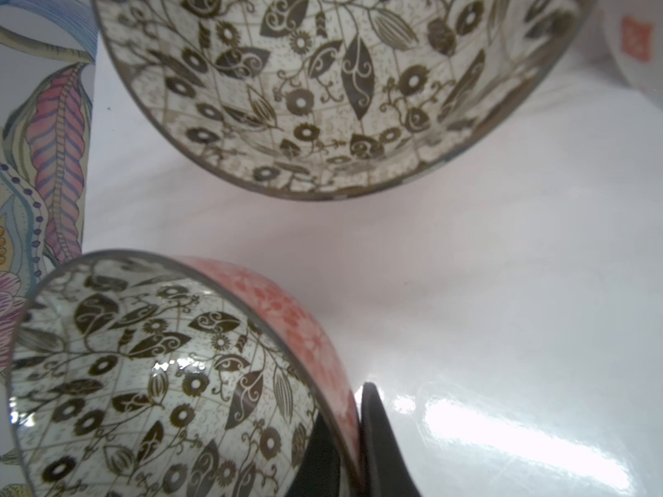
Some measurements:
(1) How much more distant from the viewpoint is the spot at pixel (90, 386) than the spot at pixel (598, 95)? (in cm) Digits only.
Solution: 2.3
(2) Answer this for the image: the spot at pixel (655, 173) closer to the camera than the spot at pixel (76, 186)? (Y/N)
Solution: Y
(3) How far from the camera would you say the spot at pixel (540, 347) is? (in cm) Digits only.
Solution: 10.7
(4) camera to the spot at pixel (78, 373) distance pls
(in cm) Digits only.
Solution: 11.3
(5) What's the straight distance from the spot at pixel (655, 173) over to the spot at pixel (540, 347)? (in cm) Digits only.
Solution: 7.2
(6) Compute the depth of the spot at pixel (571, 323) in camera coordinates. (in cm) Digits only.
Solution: 10.3
